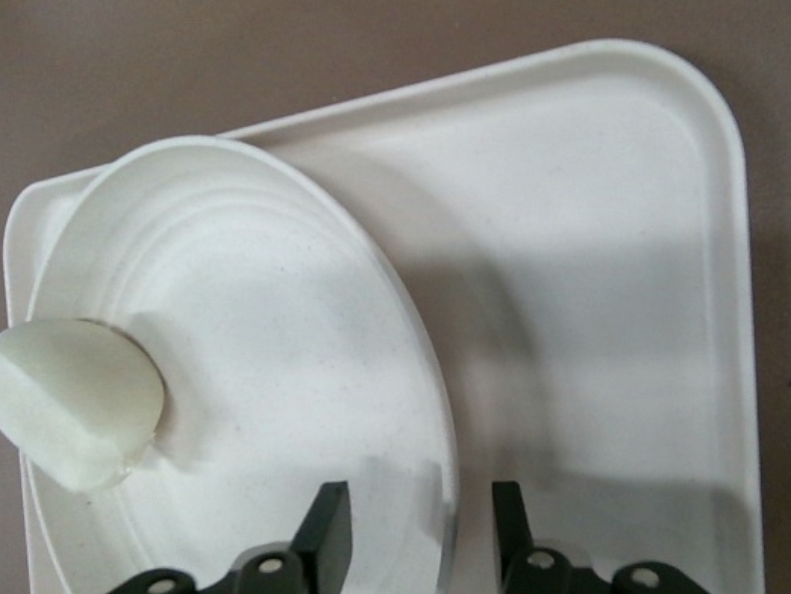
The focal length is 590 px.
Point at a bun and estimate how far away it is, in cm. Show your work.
Location: (71, 400)
Endpoints: (2, 334), (145, 453)
Span in pixels = √((145 − 2)² + (453 − 334)²) = 186 px
Physical span ≈ 6.3 cm
Distance from the camera = focal length × physical span ÷ span in pixels = 590 × 6.3 ÷ 186 = 20.0 cm
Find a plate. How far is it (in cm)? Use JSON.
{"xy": [258, 328], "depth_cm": 20.3}
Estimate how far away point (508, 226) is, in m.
0.161
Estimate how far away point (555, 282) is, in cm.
15.6
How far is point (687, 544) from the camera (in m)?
0.144
